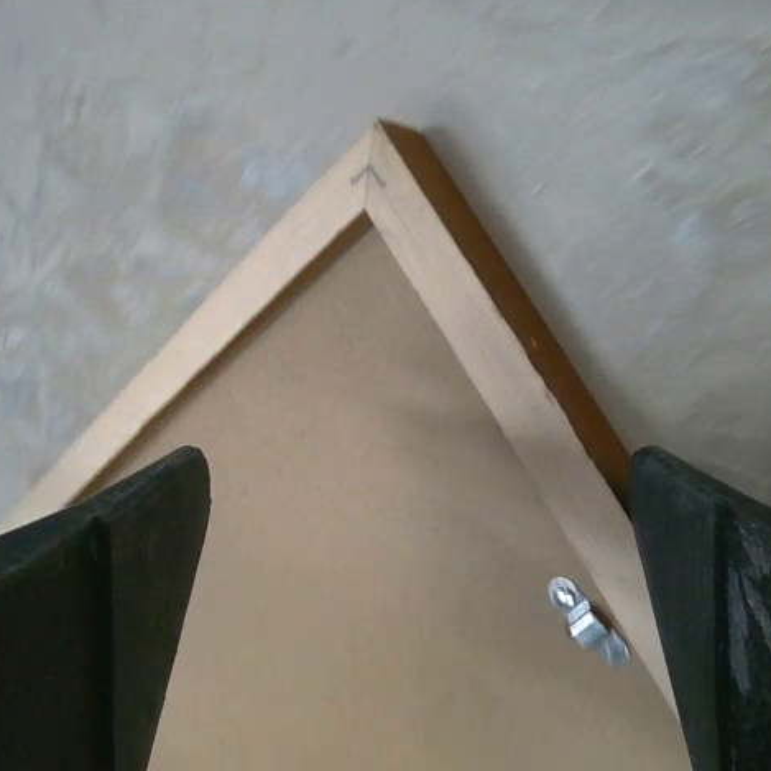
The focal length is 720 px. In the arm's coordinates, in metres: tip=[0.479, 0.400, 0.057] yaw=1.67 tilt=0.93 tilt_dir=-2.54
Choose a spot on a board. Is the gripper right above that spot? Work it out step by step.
Board: at (380, 655)
Where the gripper would land: (497, 435)
Offset right in the image ~ -0.036 m
Offset up in the image ~ -0.068 m
Image right, in the arm's axes = (cos(yaw), sin(yaw)) = (cos(1.67), sin(1.67)) = (-0.099, 0.995)
Image up, in the arm's axes = (-sin(yaw), cos(yaw)) = (-0.995, -0.099)
Move = offset right * image right + offset up * image up = -0.036 * (-0.099, 0.995) + (-0.068) * (-0.995, -0.099) = (0.071, -0.029) m
Target = tip + move = (0.479, 0.400) + (0.071, -0.029) = (0.550, 0.371) m
Distance to move = sqrt(0.071**2 + (-0.029)**2) = 0.077 m
Lined up (within 0.02 m)? 0.077 >= 0.02, so no
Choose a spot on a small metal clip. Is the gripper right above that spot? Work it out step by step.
Small metal clip: at (594, 635)
Where the gripper would land: (497, 435)
Offset right in the image ~ 0.029 m
Offset up in the image ~ -0.043 m
Image right, in the arm's axes = (cos(yaw), sin(yaw)) = (cos(1.67), sin(1.67)) = (-0.099, 0.995)
Image up, in the arm's axes = (-sin(yaw), cos(yaw)) = (-0.995, -0.099)
Move = offset right * image right + offset up * image up = 0.029 * (-0.099, 0.995) + (-0.043) * (-0.995, -0.099) = (0.040, 0.033) m
Target = tip + move = (0.479, 0.400) + (0.040, 0.033) = (0.519, 0.433) m
Distance to move = sqrt(0.040**2 + 0.033**2) = 0.052 m
Lined up (within 0.02 m)? 0.052 >= 0.02, so no
